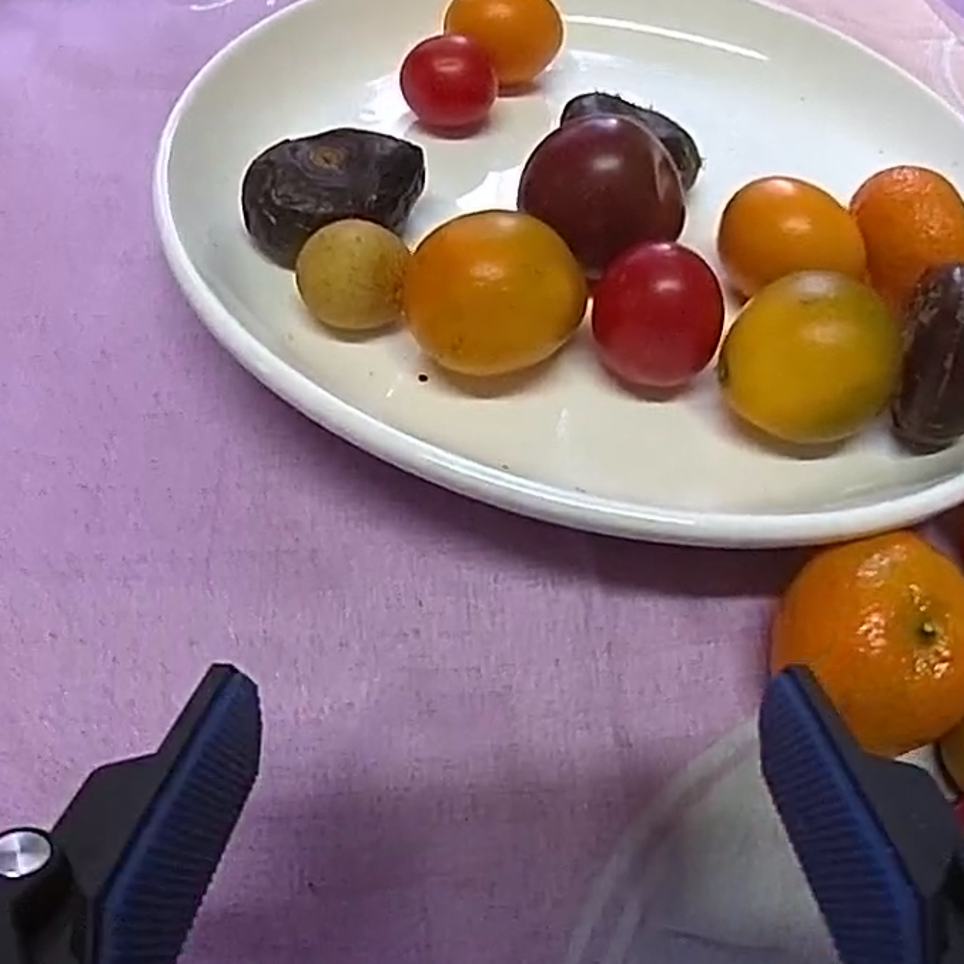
Between the red tomato at column 659, row 308 and the white plate, the one lying at greater depth is the white plate.
The breadth of the red tomato at column 659, row 308 is about 2.9cm.
Measured in 3D, the distance from the red tomato at column 659, row 308 to the white plate at column 762, row 83 is 16.4cm.
